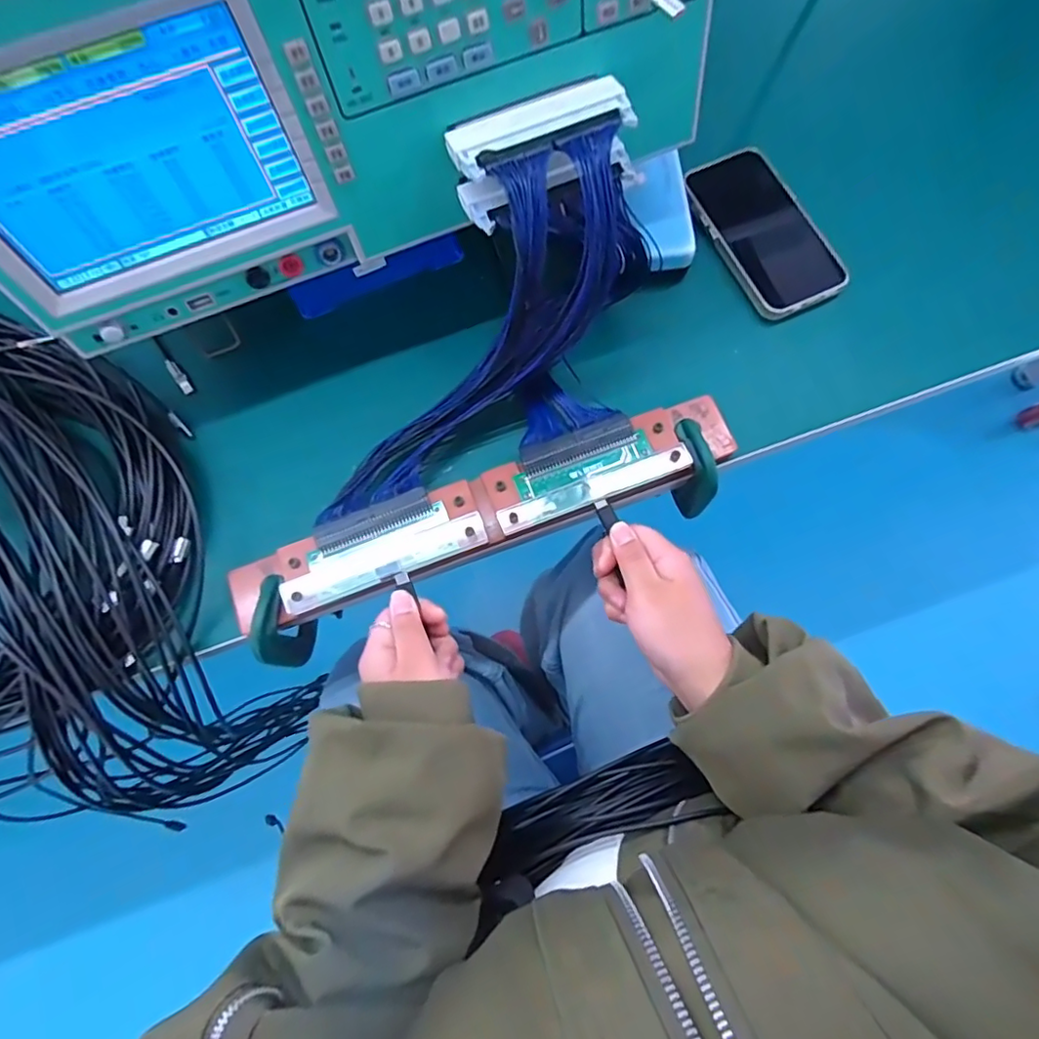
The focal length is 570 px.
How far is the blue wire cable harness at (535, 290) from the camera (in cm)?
37.6
